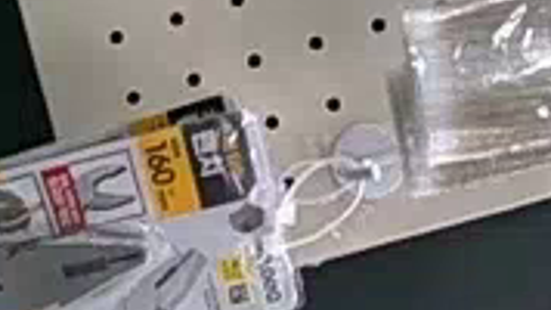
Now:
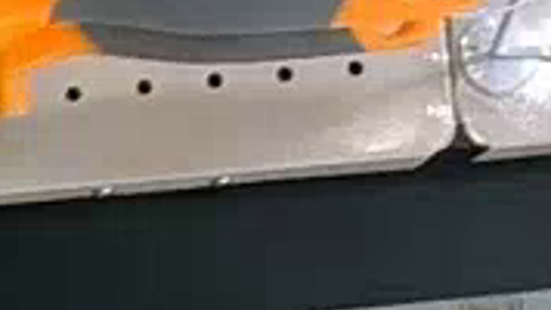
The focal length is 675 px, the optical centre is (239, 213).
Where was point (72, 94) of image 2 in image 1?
out of view
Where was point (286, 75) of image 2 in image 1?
out of view
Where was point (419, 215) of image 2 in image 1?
out of view
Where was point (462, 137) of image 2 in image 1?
out of view
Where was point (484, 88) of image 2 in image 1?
out of view
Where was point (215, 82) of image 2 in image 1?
out of view
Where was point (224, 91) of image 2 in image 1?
out of view
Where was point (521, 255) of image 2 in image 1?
out of view
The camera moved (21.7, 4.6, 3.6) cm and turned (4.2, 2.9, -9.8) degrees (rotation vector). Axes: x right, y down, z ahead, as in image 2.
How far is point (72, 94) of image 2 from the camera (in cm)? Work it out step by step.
Same point in image 1: out of view, so can't triangulate
Depth ≈ 28.1 cm
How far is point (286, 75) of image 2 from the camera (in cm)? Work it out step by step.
Same point in image 1: out of view, so can't triangulate
Depth ≈ 28.1 cm
